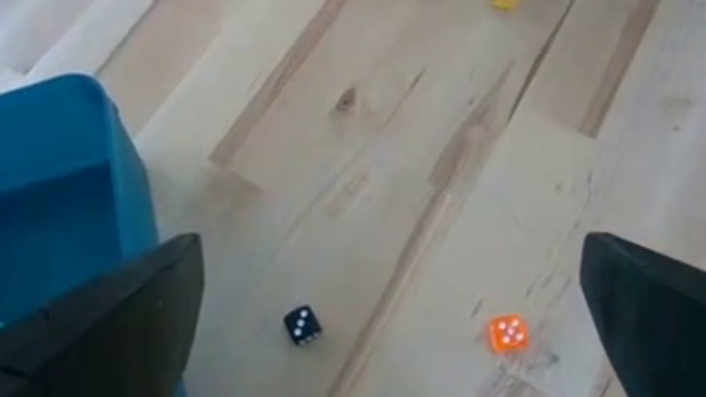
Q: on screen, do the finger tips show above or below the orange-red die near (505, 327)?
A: above
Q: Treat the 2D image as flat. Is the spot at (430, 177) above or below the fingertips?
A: above
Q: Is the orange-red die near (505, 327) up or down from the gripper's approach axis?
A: down
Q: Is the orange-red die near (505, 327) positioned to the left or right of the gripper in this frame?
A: right
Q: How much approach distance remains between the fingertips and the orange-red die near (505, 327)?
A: 12.7 cm
